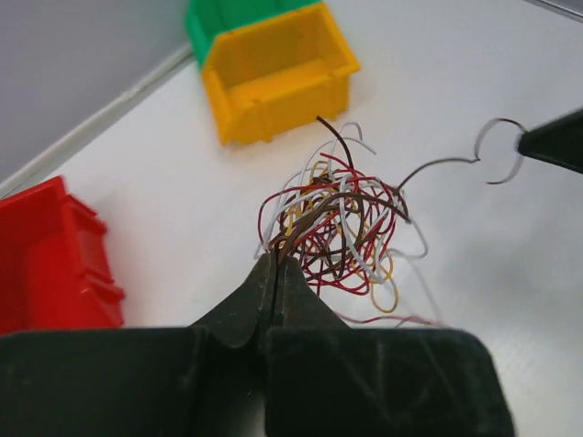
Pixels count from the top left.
Identify whichever of the point at [98, 178] and the point at [386, 11] lies farther from the camera.
the point at [386, 11]
For my depth test, please say which of the point at [227, 192] and the point at [484, 284] is the farther object.
the point at [227, 192]
Estimate depth: the point at [176, 236].
0.422 m
Depth of the point at [187, 243] from the viewer?
0.416 m
In this photo, does the point at [243, 231] lie less than 0.2 m from the point the shot was taken from?
no
What distance separates the point at [386, 11] from the point at [227, 192]?
0.376 m
Calculate the distance from the point at [484, 284] to the point at [243, 231].
0.261 m
